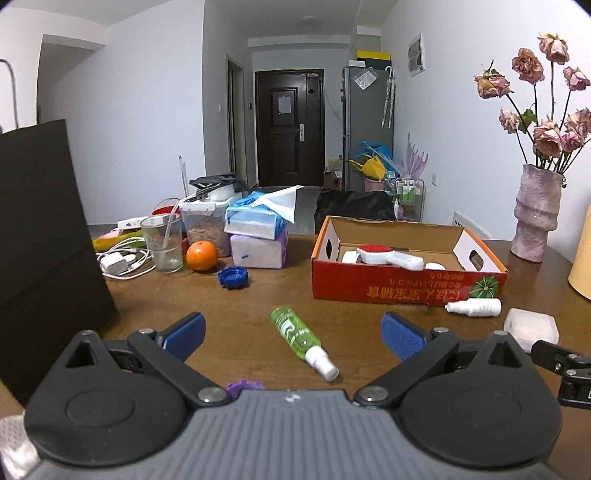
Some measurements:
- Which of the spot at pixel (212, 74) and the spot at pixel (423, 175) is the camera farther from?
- The spot at pixel (212, 74).
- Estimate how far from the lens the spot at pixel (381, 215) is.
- 5.3 feet.
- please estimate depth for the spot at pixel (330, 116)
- 14.2 feet.
